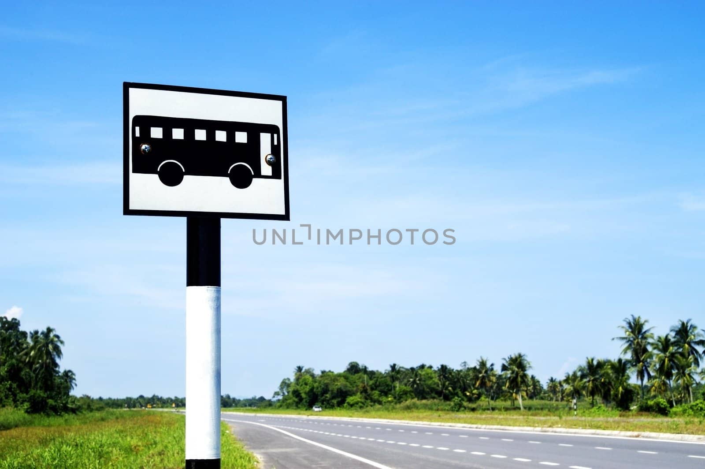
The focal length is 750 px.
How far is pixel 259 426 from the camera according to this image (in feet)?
179

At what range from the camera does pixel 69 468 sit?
17.2m

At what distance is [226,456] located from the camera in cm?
1873

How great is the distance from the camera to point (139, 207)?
3.71 metres

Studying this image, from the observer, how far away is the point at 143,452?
22.6 meters

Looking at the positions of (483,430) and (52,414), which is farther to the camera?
(52,414)

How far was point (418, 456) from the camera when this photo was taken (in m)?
21.0

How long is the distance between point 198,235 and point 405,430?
3795 cm

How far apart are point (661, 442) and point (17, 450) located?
867 inches

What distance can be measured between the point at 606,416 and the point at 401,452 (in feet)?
135

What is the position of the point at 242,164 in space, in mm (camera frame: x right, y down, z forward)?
(-571, -361, 3859)

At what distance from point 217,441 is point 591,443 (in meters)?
23.1

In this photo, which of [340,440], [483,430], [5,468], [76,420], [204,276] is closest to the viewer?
[204,276]

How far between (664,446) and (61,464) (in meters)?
16.6

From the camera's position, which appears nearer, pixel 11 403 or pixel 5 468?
pixel 5 468

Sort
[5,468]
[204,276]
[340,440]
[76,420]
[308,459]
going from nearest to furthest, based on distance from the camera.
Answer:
[204,276] < [5,468] < [308,459] < [340,440] < [76,420]

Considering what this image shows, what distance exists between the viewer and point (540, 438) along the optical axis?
28.4 meters

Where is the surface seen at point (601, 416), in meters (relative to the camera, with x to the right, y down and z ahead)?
(19.61, 14.33, 58.84)

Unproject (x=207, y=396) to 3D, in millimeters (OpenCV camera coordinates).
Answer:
(-703, 782, 3615)

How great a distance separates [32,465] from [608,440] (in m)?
18.4

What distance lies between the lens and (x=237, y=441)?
104 ft

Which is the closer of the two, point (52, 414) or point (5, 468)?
point (5, 468)

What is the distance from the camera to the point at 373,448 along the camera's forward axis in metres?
25.0
